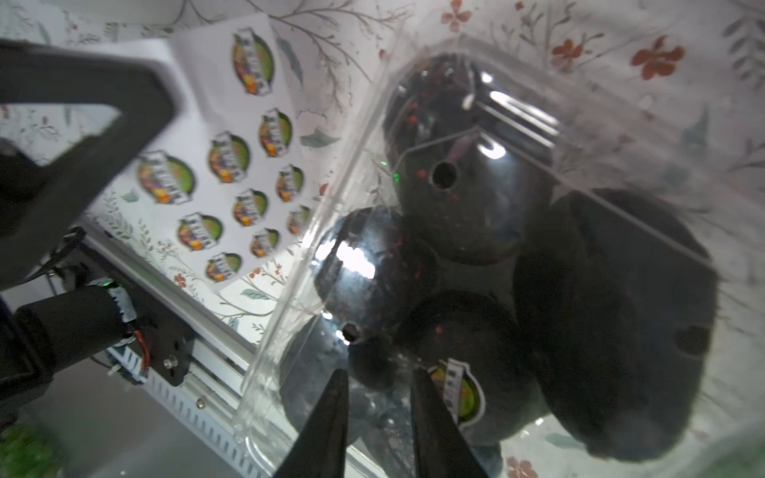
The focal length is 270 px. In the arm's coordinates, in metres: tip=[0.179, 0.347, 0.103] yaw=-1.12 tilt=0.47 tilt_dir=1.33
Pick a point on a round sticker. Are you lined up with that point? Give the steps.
Round sticker: pixel (460, 395)
Spot straight below the gripper: (430, 294)
Offset right in the picture ≈ 0.026 m
Offset up in the picture ≈ -0.006 m
Picture right, in the arm's axes = (cos(yaw), sin(yaw)) = (cos(-1.12), sin(-1.12)) = (0.436, -0.900)
Picture up, in the arm's axes = (-sin(yaw), cos(yaw)) = (0.900, 0.436)
Move = offset right × picture right + offset up × picture up = 0.026 × (0.436, -0.900) + (-0.006) × (0.900, 0.436) = (0.006, -0.026) m
Target = tip + move = (0.179, 0.347) + (0.006, -0.026) = (0.185, 0.321) m
Length of the move = √(0.006² + (-0.026)²) = 0.027 m
Lined up (within 0.02 m)? 0.027 ≥ 0.02, so no
